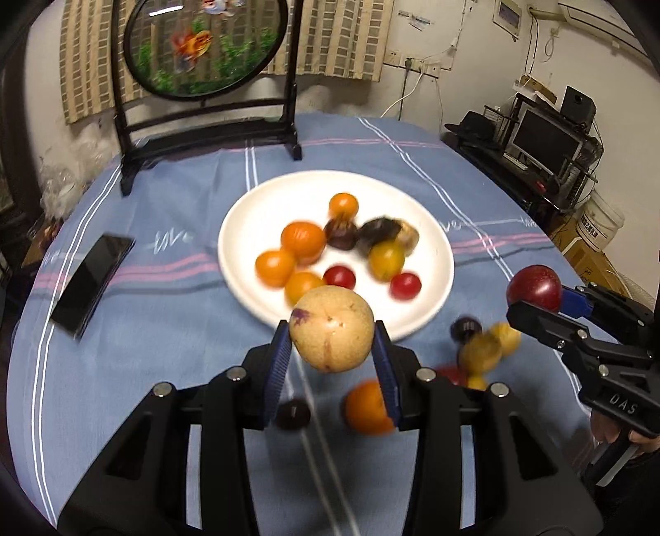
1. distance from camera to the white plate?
28.7 cm
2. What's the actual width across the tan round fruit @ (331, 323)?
3.7 cm
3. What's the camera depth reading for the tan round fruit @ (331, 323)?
10.3 cm
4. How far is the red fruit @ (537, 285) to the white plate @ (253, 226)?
28.0 cm
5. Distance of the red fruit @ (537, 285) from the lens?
10.8 cm
